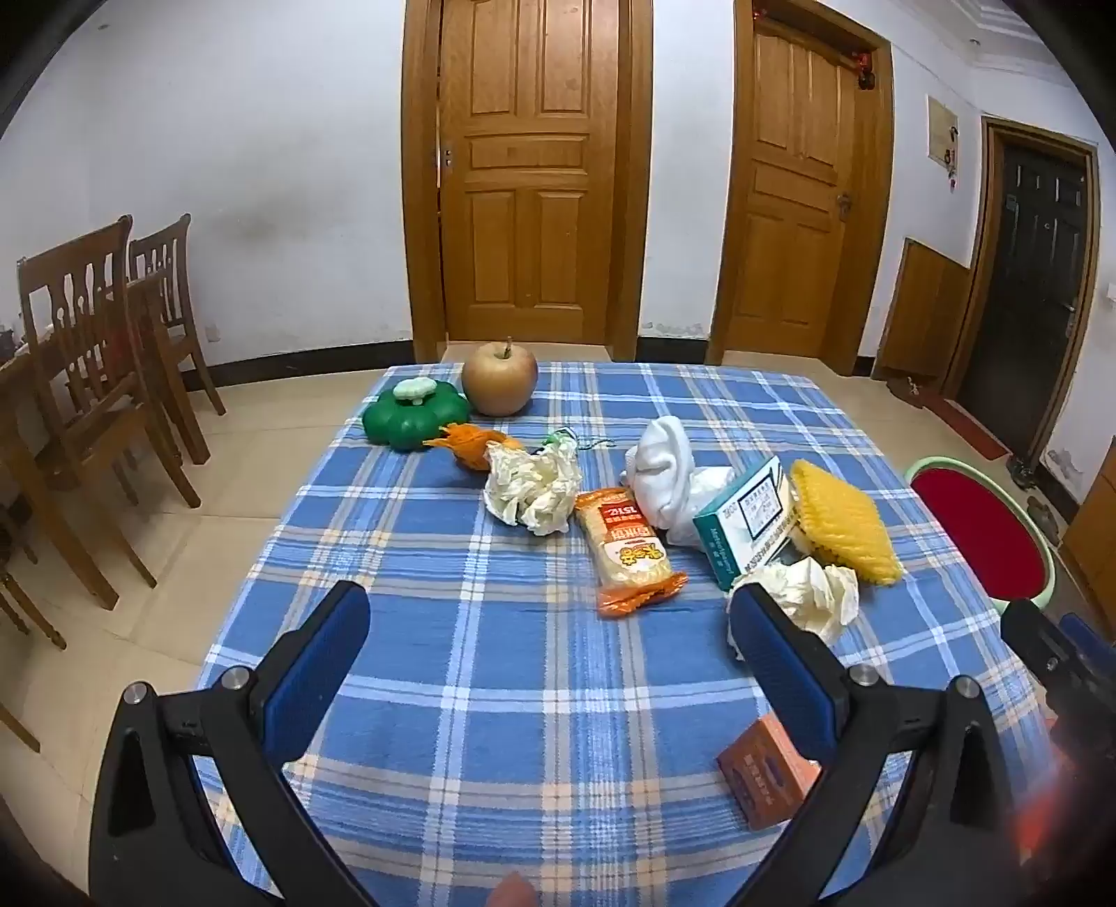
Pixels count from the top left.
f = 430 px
So how far away from us is the apple in this picture, in centimetres?
36.2
For my lab report, what is the width of the apple, in centimetres?
6.6
How much distance lies between the apple seen at (501, 372) and the orange snack wrapper seen at (629, 555), point to point, in centimetres?
20.4
For this image, determine the depth of the orange snack wrapper seen at (629, 555). Measure in centimetres.
22.9
